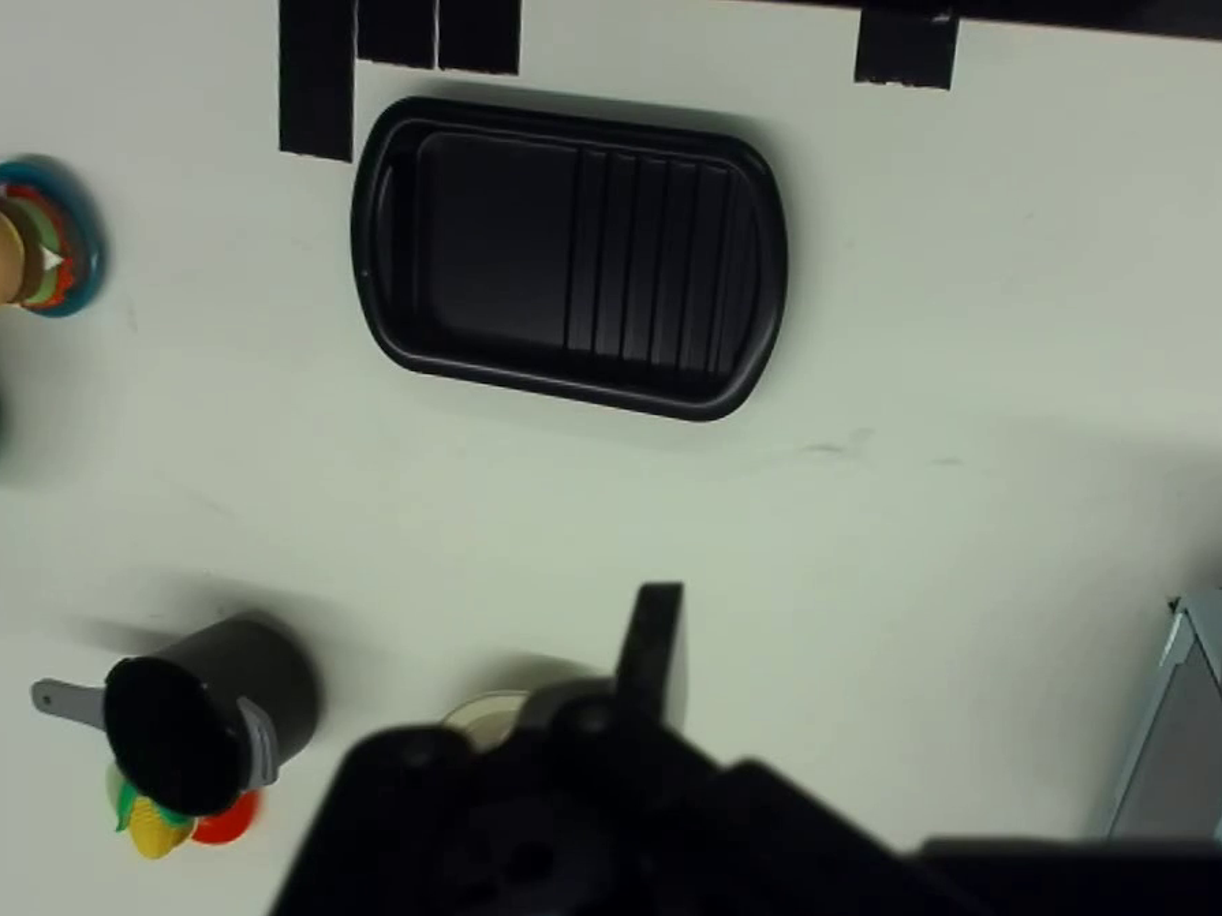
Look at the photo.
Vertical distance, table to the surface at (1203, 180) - 0 centimeters
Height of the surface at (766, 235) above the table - 2 centimeters
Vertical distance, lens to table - 55 centimeters
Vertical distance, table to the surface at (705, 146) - 2 centimeters
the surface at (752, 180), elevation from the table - 2 centimeters
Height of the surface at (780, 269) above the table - 2 centimeters
